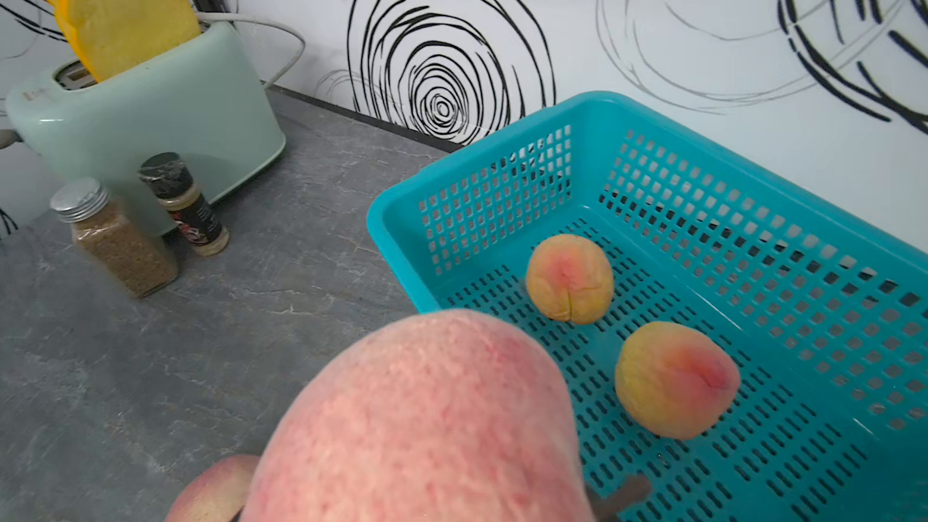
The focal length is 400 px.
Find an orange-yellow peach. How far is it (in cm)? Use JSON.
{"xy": [678, 378], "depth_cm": 23.9}
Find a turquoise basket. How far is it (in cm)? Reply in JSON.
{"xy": [836, 489], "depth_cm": 25.0}
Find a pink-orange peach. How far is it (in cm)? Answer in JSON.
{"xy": [215, 494], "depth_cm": 23.1}
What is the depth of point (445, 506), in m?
0.053
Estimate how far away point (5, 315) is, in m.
0.430
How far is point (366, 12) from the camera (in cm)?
53.5
